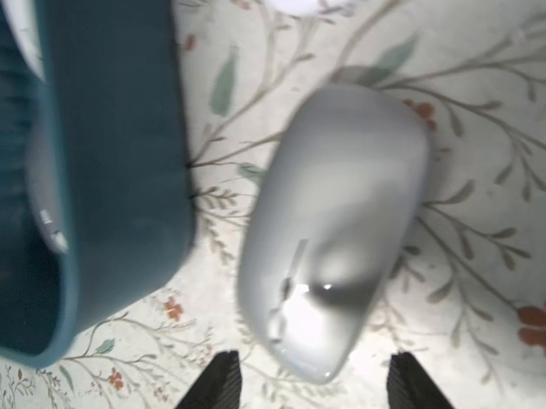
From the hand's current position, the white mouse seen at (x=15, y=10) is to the left.
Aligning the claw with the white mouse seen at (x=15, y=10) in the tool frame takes 0.167 m left and 0.090 m up.
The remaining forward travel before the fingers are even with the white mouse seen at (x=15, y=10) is 0.134 m.
